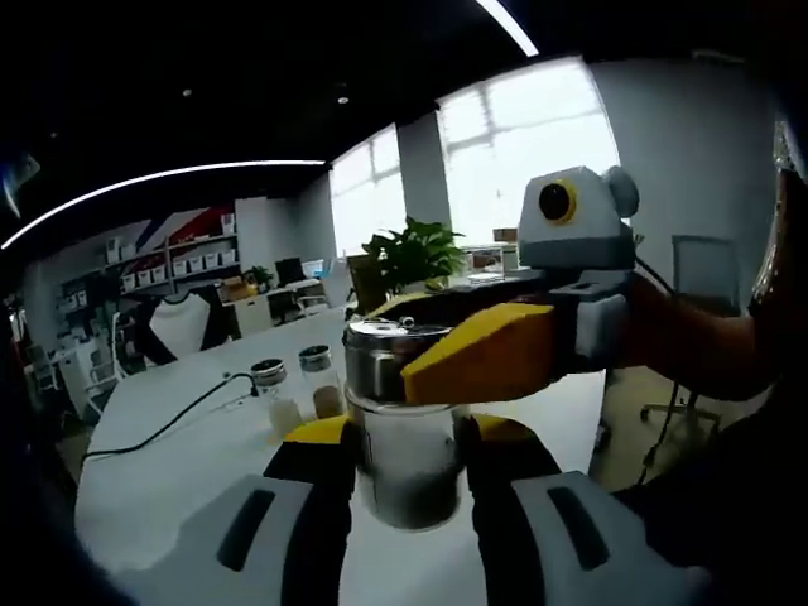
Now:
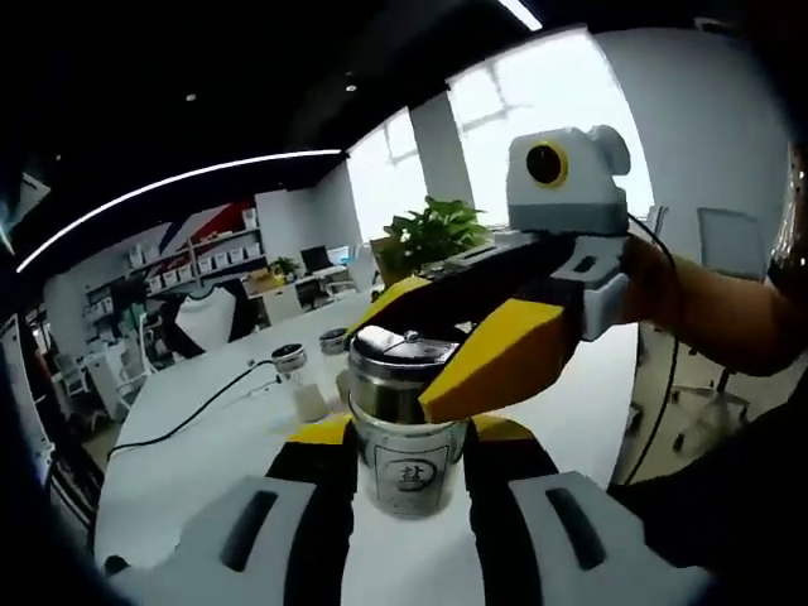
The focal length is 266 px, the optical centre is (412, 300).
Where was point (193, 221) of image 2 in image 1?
[172, 221]
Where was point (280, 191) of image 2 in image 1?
[260, 198]
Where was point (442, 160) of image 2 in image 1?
[423, 180]
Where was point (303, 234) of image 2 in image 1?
[279, 244]
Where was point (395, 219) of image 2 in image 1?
[374, 237]
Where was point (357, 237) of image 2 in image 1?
[332, 252]
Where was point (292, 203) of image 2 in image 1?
[270, 212]
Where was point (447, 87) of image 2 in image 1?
[437, 107]
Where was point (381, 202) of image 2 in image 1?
[360, 218]
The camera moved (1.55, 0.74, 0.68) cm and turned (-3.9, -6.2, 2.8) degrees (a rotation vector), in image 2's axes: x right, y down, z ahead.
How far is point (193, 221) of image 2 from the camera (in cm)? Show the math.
Match in image 1: (172, 221)
Lens distortion: too large to triangulate
Depth ≈ 359.4 cm
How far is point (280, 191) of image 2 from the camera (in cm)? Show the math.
Match in image 1: (260, 198)
Lens distortion: too large to triangulate
Depth ≈ 460.8 cm
